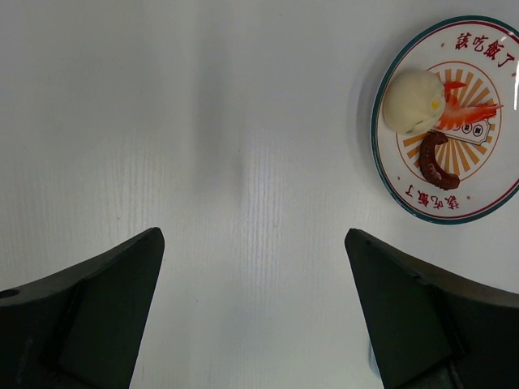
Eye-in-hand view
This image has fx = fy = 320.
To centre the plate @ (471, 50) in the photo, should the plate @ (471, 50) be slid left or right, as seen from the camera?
Left.

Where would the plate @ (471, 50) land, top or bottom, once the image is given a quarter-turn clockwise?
Bottom.

